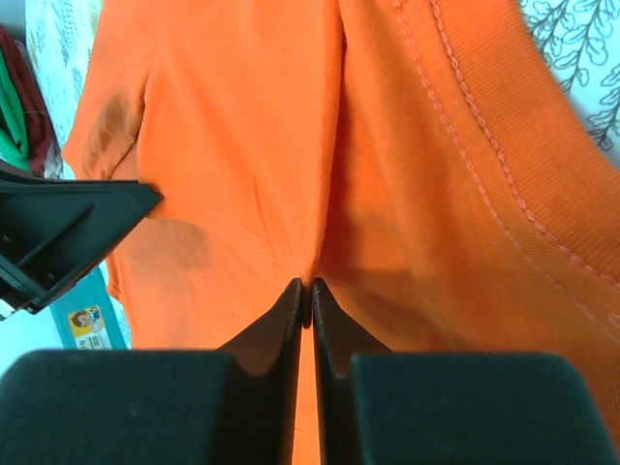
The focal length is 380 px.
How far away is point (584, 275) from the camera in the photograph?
9.3 centimetres

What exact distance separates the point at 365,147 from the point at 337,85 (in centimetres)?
2.3

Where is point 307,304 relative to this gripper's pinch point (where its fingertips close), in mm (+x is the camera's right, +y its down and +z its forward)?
(0, 7, 0)

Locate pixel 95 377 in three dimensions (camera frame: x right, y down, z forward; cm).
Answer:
(-1.9, 1.2, 3.3)

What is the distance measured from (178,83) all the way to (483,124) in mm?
166

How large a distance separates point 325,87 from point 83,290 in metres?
0.669

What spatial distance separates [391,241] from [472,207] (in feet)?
0.108

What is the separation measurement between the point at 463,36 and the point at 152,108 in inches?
7.20

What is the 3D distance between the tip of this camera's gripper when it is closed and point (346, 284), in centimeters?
1.7

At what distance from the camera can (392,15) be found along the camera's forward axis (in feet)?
0.357

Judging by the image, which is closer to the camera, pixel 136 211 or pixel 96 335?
pixel 136 211

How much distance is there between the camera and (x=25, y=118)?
613mm

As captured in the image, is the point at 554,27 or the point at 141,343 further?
the point at 141,343

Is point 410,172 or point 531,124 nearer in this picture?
point 531,124

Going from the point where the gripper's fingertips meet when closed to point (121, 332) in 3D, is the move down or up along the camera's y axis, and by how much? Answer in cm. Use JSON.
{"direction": "down", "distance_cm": 15.2}

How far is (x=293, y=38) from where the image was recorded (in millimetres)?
139

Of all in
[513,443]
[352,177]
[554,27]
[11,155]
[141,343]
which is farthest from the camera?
[11,155]

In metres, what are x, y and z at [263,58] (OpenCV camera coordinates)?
(-0.019, -0.073, 0.156)

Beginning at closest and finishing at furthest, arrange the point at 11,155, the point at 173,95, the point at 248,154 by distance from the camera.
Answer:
the point at 248,154 → the point at 173,95 → the point at 11,155

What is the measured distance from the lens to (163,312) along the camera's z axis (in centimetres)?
40.4

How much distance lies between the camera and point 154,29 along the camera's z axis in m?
0.217

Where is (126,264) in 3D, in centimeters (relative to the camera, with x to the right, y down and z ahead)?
(-23.0, 3.5, 47.4)

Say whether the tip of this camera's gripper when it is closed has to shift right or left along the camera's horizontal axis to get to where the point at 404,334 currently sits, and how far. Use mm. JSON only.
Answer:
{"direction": "right", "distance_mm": 37}

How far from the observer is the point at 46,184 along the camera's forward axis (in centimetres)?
20.9

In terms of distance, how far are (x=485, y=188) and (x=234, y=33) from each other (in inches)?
4.98

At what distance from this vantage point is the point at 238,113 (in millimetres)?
176

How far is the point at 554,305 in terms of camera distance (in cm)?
10.2
